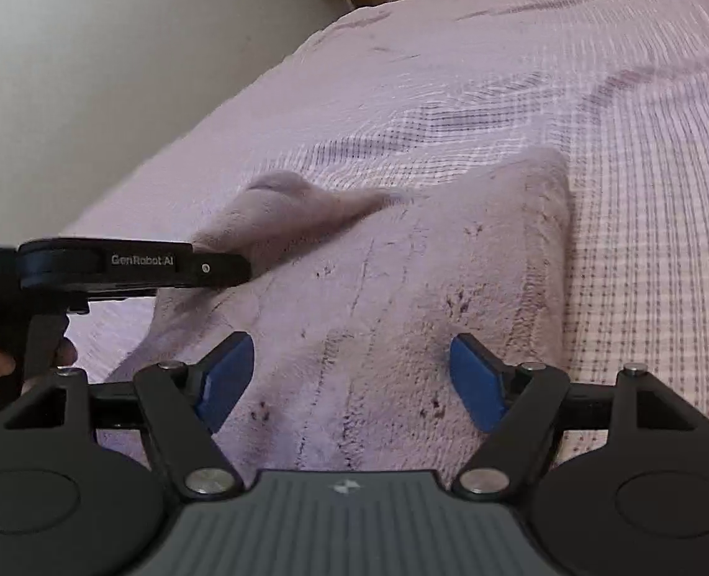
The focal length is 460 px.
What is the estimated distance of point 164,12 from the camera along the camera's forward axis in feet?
5.997

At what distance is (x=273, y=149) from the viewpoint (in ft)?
1.846

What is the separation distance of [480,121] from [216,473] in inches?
16.59

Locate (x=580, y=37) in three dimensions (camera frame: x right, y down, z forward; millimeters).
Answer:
(287, -307, 478)

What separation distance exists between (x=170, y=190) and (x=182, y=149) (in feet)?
0.644

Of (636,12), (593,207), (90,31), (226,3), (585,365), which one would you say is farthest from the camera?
(226,3)

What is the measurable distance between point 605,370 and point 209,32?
7.985ft

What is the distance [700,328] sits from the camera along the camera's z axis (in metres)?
0.165

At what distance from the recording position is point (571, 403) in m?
0.088

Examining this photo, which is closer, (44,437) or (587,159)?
(44,437)

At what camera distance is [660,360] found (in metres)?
0.167

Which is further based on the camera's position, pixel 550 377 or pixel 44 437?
pixel 550 377

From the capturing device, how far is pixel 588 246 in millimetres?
241

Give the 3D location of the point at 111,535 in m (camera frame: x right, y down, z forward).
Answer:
(-0.030, 0.031, 0.047)

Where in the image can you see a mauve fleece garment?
(413, 280)

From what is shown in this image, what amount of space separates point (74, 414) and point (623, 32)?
2.068 feet

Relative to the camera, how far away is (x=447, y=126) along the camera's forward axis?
0.433 m

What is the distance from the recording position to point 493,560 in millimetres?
47
